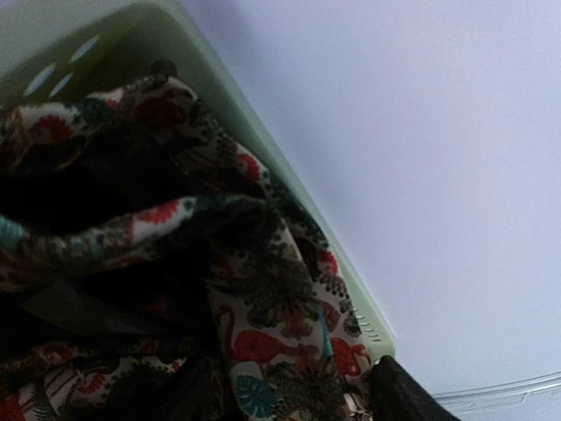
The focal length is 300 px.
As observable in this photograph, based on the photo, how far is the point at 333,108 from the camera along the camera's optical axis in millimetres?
93

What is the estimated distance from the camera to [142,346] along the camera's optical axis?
3.83 inches

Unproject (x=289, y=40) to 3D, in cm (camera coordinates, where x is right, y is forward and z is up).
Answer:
(0.1, 7.7, 5.3)

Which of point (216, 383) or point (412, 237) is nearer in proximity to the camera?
point (216, 383)

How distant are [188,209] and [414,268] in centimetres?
14.2

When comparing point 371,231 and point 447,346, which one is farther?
point 447,346

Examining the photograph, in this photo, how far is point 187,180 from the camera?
8.9cm

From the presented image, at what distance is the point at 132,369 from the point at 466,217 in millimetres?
153

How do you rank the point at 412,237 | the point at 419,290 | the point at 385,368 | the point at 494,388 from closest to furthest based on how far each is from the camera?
1. the point at 385,368
2. the point at 412,237
3. the point at 419,290
4. the point at 494,388

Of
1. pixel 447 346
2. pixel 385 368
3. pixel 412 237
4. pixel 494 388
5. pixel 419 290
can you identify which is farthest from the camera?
pixel 494 388

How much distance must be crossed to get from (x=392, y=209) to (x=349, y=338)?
0.208 ft

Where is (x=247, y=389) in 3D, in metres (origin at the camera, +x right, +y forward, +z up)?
(-0.013, 0.082, -0.054)

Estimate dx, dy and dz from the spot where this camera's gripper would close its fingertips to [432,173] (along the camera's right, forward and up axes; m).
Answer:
(0.057, 0.015, 0.072)

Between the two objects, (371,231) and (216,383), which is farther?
(371,231)

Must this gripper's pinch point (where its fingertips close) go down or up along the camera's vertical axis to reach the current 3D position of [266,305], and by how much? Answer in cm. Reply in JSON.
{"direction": "up", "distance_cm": 2.8}

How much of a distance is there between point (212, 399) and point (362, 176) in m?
0.095

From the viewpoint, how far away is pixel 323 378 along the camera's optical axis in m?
0.080

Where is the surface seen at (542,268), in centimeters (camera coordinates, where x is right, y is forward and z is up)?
(17.5, 14.9, -3.4)

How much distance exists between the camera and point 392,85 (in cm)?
8.3

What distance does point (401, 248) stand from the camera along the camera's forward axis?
147 mm

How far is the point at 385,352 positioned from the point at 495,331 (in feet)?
0.437

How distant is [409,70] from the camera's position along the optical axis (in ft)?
0.258

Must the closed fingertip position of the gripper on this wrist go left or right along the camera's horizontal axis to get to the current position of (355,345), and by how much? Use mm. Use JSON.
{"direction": "right", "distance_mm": 21}

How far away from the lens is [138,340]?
99mm

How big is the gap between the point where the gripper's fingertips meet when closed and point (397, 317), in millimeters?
153

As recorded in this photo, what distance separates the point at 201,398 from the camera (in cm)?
6.3
